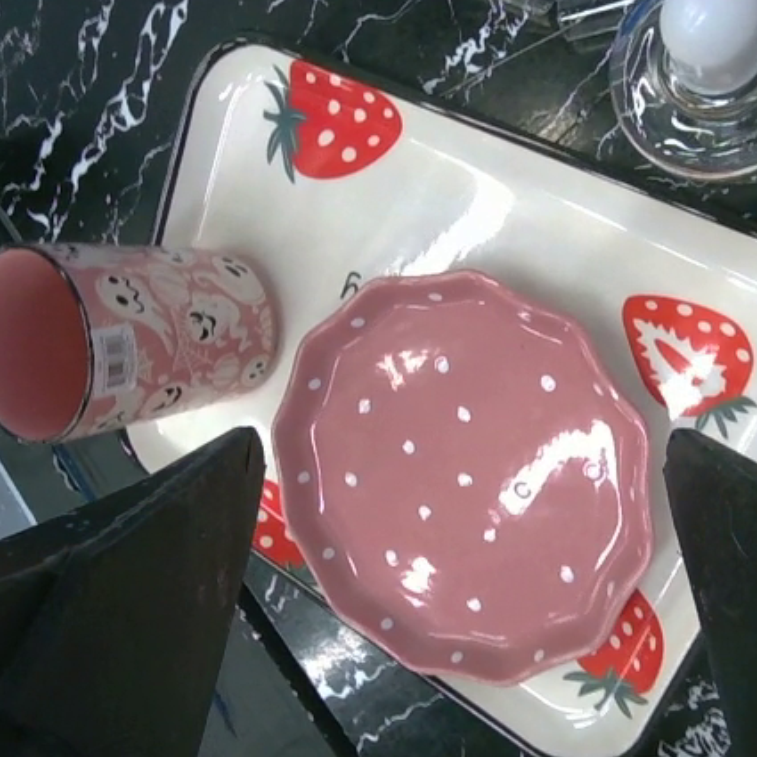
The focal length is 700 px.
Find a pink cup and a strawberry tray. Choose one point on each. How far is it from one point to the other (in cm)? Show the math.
Pink cup: pixel (81, 339), depth ≈ 28.1 cm
Strawberry tray: pixel (317, 173), depth ≈ 36.1 cm
Difference across the image ≈ 11.7 cm
Depth difference = 36.1 - 28.1 = 8.0 cm
Distance = √(difference across the image² + depth difference²) = √(11.7² + 8.0²) = 14.2 cm
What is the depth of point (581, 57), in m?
0.302
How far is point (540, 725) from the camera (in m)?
0.336
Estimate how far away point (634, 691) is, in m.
0.315
